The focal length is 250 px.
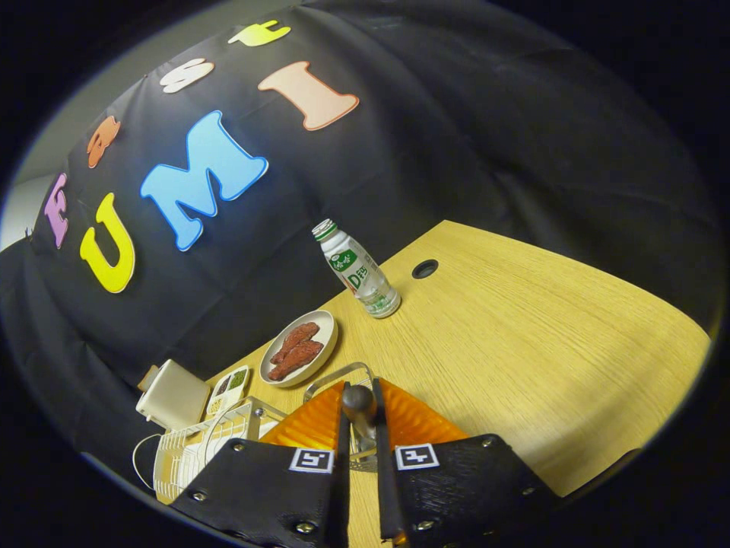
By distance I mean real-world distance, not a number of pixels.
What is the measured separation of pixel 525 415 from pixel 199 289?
736 millimetres

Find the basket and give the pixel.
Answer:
(338, 377)

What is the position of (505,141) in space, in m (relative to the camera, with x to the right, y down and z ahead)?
(0.345, -0.379, 0.461)

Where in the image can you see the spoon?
(360, 407)

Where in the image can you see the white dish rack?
(195,454)

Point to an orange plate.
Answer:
[415, 422]

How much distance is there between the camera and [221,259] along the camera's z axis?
56.5 cm

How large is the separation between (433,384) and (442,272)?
0.823 ft

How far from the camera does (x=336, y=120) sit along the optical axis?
1.655 ft

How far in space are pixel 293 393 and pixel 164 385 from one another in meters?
0.39

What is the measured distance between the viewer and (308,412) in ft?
0.33

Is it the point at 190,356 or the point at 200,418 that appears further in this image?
the point at 190,356

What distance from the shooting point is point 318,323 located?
51.0 cm

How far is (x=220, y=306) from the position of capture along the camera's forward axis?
599mm

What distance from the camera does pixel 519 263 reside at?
0.32 meters

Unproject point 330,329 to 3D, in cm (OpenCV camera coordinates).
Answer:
(-6.6, 12.1, 45.9)

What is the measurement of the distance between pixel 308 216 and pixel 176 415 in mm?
659

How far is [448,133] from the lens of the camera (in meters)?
0.54

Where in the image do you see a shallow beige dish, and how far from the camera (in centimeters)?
(299, 348), 44.0 centimeters

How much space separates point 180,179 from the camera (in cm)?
48.0

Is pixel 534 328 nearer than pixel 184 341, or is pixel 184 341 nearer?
pixel 534 328

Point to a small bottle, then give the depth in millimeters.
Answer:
(358, 270), 377 millimeters

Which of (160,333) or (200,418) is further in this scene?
(160,333)
